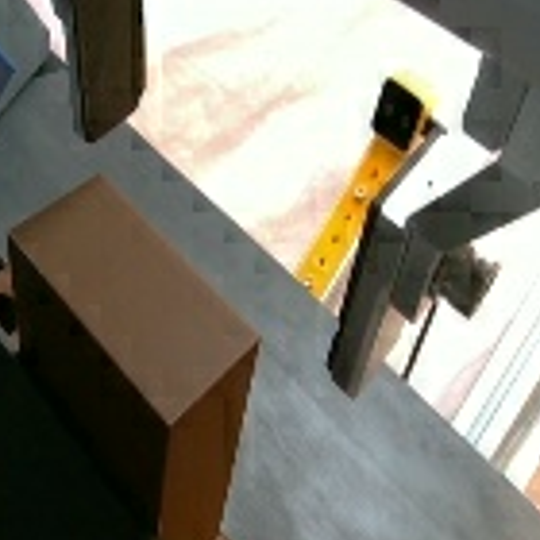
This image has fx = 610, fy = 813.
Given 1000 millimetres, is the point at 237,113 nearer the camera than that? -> Yes.
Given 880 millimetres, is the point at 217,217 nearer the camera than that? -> Yes.
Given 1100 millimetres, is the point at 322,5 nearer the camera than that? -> Yes.
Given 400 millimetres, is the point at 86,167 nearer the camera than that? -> No.
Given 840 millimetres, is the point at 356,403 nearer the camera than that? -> Yes.
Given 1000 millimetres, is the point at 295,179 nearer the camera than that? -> Yes.
